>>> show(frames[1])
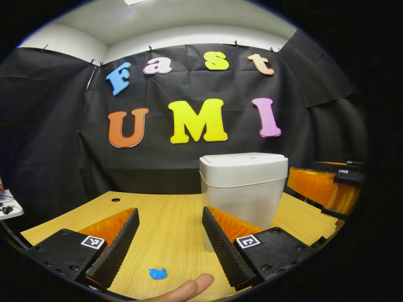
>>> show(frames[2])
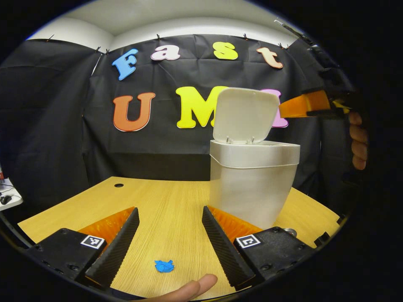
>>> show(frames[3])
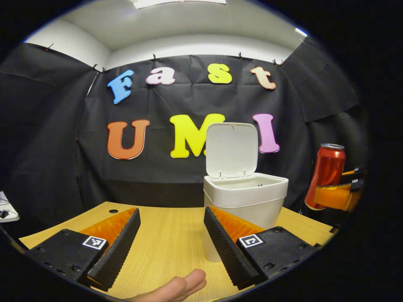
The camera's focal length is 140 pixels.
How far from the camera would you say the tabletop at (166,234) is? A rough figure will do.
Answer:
roughly 16 in
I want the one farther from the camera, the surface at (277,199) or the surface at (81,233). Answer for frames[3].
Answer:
the surface at (277,199)
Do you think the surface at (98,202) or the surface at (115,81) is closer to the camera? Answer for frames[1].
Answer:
the surface at (98,202)
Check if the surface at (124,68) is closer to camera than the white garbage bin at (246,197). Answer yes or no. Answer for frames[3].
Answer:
no
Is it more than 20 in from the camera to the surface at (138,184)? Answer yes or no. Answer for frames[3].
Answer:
yes
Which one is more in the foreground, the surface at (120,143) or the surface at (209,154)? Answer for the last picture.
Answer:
the surface at (209,154)
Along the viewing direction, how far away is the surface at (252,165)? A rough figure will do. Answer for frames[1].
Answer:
roughly 8 in
